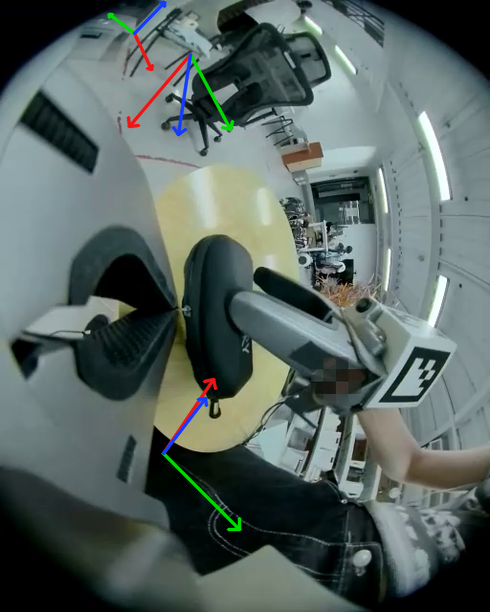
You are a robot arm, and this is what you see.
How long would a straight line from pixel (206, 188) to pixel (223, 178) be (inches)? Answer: Somewhere around 1.8 inches.
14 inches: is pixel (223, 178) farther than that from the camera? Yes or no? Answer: no
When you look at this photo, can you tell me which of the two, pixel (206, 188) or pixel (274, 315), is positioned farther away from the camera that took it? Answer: Pixel (206, 188) is deeper.
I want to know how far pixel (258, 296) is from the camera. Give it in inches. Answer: About 3.6 inches from the camera.
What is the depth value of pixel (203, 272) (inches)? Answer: Close to 3.9 inches.
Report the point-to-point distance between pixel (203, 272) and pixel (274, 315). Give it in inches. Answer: It's about 2.3 inches.
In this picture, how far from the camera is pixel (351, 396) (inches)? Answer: 3.1 inches.
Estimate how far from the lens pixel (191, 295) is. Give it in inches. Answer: About 3.9 inches.
